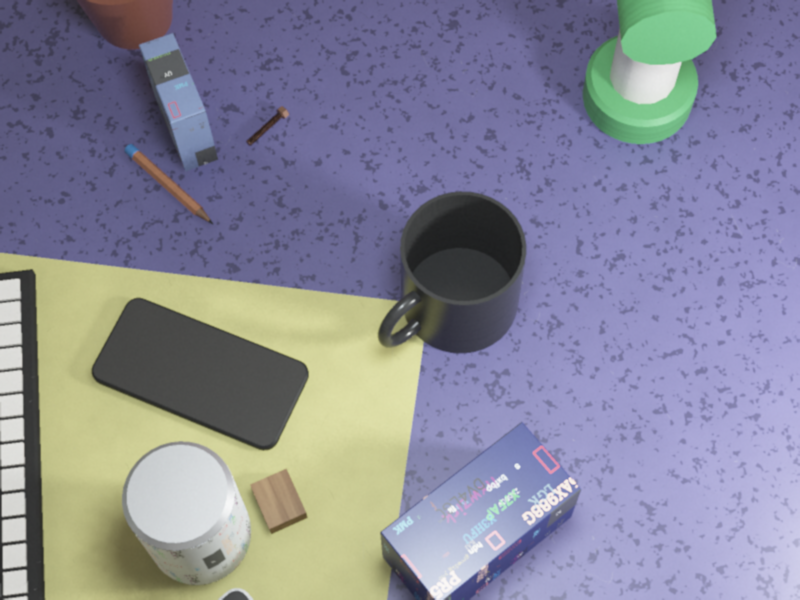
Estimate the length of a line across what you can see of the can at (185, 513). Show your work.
Actual span ≈ 7.0 cm
Edge pixels: (138, 537), (236, 488)
Span in the image = √((236 − 138)² + (537 − 488)²) = 110 px
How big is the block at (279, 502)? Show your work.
Actual span ≈ 3.9 cm
Edge pixels: (268, 476), (289, 525)
Span in the image = √((289 − 268)² + (525 − 476)²) = 53 px
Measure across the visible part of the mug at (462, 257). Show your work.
Actual span ≈ 12.4 cm
Edge pixels: (440, 349), (479, 193)
Span in the image = √((479 − 440)² + (349 − 193)²) = 161 px
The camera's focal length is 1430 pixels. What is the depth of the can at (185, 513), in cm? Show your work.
Distance from the camera = focal length × actual span / span in the image = 1430 × 7.0 / 110 = 91.0 cm
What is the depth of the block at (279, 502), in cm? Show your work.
Distance from the camera = focal length × actual span / span in the image = 1430 × 3.9 / 53 = 105.2 cm
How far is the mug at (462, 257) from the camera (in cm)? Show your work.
Distance from the camera = focal length × actual span / span in the image = 1430 × 12.4 / 161 = 110.1 cm
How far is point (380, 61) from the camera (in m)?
1.197
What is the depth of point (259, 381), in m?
1.074
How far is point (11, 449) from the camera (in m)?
1.045
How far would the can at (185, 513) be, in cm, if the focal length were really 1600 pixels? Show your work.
Distance from the camera = focal length × actual span / span in the image = 1600 × 7.0 / 110 = 101.8 cm
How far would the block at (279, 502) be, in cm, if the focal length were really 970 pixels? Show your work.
Distance from the camera = focal length × actual span / span in the image = 970 × 3.9 / 53 = 71.4 cm
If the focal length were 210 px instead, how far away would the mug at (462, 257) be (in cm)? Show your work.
Distance from the camera = focal length × actual span / span in the image = 210 × 12.4 / 161 = 16.2 cm
